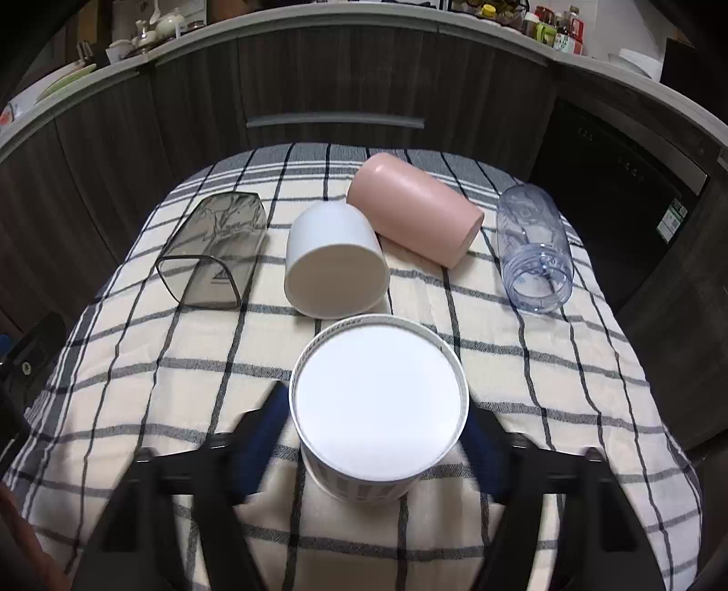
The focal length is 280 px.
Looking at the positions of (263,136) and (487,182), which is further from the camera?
(263,136)

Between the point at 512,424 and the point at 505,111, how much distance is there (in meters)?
0.938

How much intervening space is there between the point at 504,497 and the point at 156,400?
209mm

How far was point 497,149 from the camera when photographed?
0.767 metres

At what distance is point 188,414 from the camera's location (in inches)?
5.84

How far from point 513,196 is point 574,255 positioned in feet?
0.439

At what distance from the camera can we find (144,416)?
0.141m

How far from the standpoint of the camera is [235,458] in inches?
2.57

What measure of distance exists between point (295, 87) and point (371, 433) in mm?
952

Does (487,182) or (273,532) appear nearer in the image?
(273,532)

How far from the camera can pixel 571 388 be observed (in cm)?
17.3

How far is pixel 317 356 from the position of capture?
0.082 metres

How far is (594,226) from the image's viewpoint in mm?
507

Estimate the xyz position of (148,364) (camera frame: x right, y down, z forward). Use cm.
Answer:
(-17.0, 4.0, 16.5)

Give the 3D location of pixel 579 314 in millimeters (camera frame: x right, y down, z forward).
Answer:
(208, 2, 219)

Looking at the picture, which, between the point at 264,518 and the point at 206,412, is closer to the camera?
the point at 264,518

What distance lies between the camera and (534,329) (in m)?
0.206

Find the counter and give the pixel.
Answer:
[644,85]

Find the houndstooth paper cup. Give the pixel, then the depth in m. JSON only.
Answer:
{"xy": [380, 409], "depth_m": 0.073}
